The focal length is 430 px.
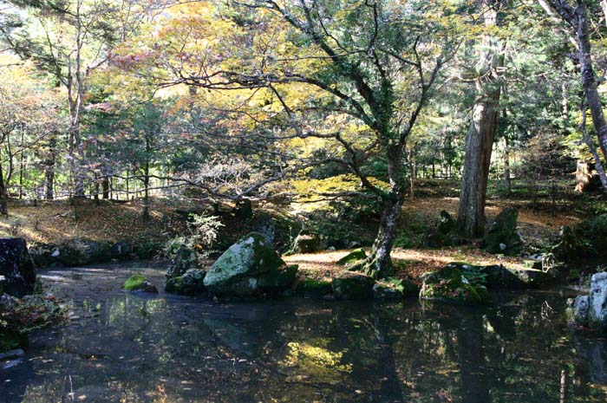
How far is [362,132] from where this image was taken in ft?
38.5

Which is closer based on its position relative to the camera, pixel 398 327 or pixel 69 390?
pixel 69 390

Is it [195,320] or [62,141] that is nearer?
[195,320]

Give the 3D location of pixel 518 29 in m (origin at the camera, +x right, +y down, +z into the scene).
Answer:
(4.94, -3.94, 9.83)

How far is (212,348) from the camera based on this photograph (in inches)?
243

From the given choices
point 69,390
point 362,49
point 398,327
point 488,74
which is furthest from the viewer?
point 488,74

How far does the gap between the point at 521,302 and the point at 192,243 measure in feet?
30.7

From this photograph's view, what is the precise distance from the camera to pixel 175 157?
16484mm

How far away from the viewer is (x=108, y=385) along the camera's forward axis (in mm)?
4773

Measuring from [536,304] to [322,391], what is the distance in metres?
6.40

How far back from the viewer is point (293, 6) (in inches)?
361

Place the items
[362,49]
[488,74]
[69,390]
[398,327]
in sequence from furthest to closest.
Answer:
[488,74], [362,49], [398,327], [69,390]

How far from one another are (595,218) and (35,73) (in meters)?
21.7

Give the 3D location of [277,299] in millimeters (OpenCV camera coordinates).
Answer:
(-585, 2168, 9477)

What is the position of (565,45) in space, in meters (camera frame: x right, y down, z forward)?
(6.66, -3.96, 10.88)

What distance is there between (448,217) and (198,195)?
9798 mm

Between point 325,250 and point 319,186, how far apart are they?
3.14 m

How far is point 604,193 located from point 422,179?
8.22 meters

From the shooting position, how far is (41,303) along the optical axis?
7215mm

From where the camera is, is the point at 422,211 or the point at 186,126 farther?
the point at 422,211

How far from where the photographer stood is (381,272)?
405 inches

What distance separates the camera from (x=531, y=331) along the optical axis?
280 inches

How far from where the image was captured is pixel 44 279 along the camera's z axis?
1091 centimetres
